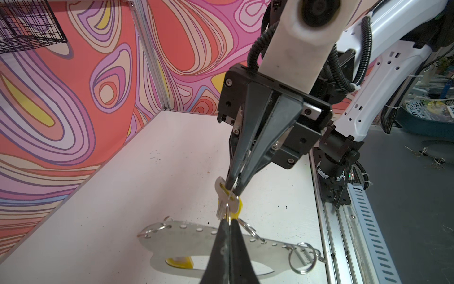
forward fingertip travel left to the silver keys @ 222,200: 19 mm.
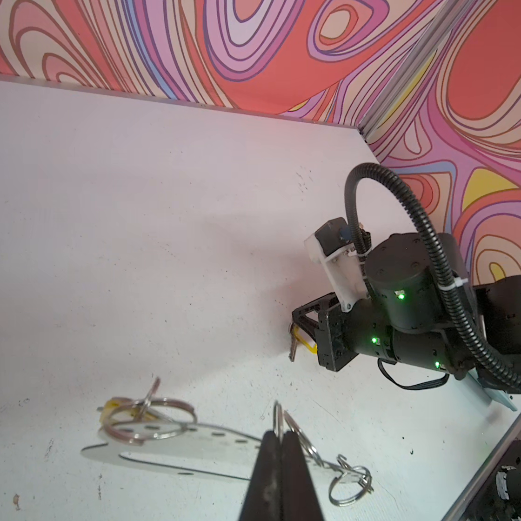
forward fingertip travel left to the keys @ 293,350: 271 mm.
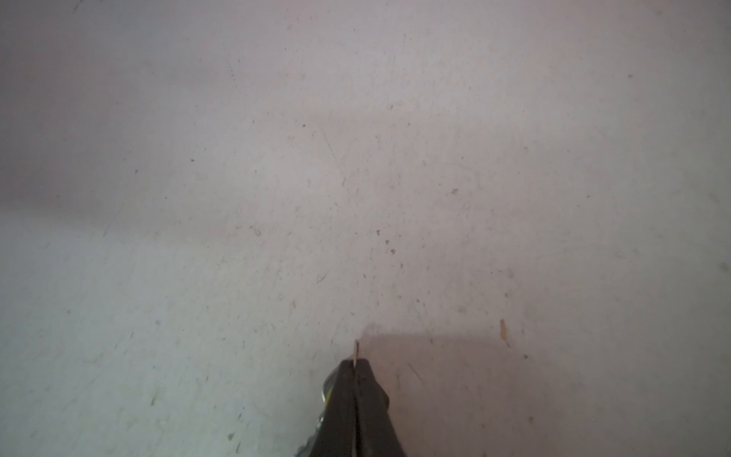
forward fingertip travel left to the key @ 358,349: 12 mm.
